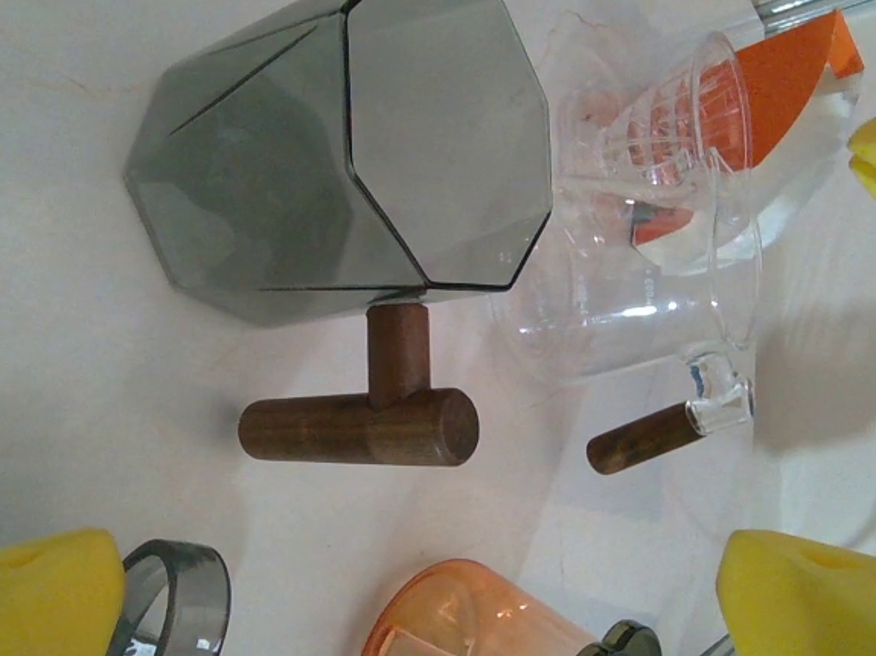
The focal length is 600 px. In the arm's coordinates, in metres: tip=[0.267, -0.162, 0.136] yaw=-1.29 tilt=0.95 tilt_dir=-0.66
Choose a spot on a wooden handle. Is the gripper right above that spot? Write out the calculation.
Wooden handle: at (661, 433)
Where the gripper would land: (109, 475)
Error right in the picture ~ 0.241 m
Error up in the picture ~ -0.005 m (measured parallel to the ground, though from here the point appears above the landing spot)
Picture right, in the arm's axes = (cos(yaw), sin(yaw)) = (cos(-1.29), sin(-1.29)) = (0.277, -0.961)
Picture up, in the arm's axes = (-sin(yaw), cos(yaw)) = (0.961, 0.277)
Move = error right * picture right + error up * picture up = 0.241 * (0.277, -0.961) + (-0.005) * (0.961, 0.277) = (0.062, -0.233) m
New position = tip + move = (0.267, -0.162) + (0.062, -0.233) = (0.329, -0.395) m
Length of the move = sqrt(0.062**2 + (-0.233)**2) = 0.241 m
Lined up (within 0.02 m)? 0.241 >= 0.02, so no
